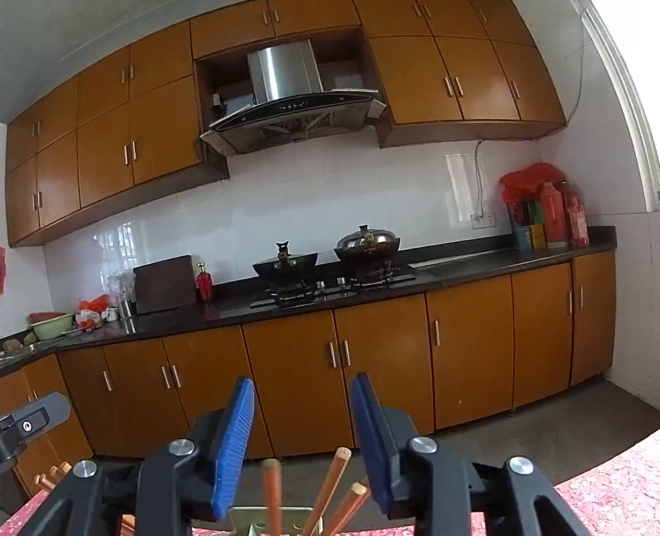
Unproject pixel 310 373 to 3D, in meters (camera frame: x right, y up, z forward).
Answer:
(-0.079, -0.438, 1.335)

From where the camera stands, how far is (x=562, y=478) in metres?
0.847

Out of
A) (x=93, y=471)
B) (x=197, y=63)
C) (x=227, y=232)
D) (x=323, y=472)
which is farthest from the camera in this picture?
(x=227, y=232)

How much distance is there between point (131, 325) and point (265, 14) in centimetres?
185.7

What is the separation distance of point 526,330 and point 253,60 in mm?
1900

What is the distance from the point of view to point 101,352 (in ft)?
4.333

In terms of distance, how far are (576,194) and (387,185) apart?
1.194 meters

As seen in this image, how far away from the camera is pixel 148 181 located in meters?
1.481

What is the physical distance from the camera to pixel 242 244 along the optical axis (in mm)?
1864

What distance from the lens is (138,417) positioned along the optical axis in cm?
134.6

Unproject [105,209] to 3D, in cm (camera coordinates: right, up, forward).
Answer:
(-133.9, 38.7, 165.1)

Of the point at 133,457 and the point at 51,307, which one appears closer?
the point at 133,457

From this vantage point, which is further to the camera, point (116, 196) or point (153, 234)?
point (153, 234)

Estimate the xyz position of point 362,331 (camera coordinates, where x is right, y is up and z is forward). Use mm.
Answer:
(133, -255, 1321)

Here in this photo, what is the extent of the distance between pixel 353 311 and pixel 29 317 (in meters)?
2.186

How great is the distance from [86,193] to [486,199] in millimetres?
2338

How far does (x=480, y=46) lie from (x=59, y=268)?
124.18 inches

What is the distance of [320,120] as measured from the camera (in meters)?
1.570

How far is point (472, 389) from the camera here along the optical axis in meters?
1.348

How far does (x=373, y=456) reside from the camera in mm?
78

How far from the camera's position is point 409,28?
142.0cm

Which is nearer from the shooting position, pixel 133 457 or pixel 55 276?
pixel 133 457

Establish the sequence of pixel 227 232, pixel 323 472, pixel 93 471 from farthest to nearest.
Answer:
pixel 227 232 → pixel 323 472 → pixel 93 471
